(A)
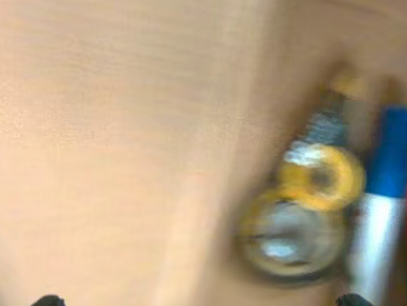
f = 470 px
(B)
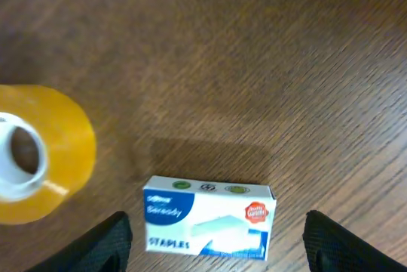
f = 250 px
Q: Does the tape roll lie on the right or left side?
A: Left
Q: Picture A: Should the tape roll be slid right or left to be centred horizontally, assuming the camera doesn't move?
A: Left
